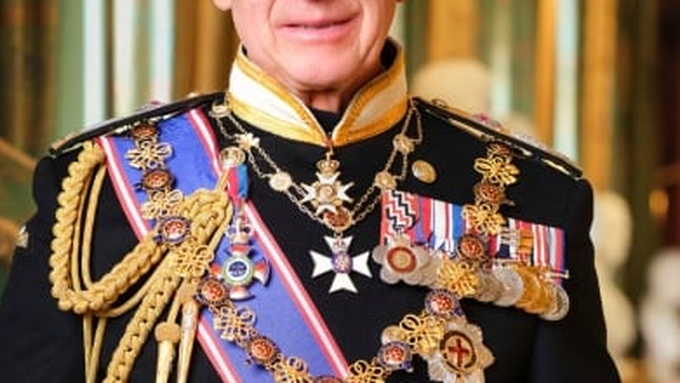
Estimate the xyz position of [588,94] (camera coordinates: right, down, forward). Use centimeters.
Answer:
(168, -65, 1377)

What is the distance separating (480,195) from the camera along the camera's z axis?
263 centimetres

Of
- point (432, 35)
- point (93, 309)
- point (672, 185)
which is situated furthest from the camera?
point (672, 185)

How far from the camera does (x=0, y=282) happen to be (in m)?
4.53

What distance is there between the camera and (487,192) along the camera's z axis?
263cm

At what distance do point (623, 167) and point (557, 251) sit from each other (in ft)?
40.0

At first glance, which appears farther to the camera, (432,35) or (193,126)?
(432,35)

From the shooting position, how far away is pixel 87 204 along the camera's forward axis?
2555 millimetres

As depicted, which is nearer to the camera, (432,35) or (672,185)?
(432,35)

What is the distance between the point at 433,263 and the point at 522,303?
0.12m

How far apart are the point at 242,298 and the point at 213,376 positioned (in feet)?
0.34

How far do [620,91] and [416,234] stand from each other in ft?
41.5

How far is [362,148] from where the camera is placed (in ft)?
8.64

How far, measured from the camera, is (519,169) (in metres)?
2.70

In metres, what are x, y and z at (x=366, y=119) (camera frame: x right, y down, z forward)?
(0.03, -0.09, 2.63)

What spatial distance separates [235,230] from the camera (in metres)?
2.54

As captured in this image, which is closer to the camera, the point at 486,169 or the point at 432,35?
the point at 486,169

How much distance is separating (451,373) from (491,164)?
34 centimetres

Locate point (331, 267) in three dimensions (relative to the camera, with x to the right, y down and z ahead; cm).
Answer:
(-1, 9, 252)

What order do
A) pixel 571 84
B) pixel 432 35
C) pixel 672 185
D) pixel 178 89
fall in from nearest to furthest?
pixel 178 89, pixel 432 35, pixel 571 84, pixel 672 185

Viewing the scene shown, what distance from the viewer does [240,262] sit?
8.23ft

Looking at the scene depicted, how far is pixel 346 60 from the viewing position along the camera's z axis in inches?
99.2

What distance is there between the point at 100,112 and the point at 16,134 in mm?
522
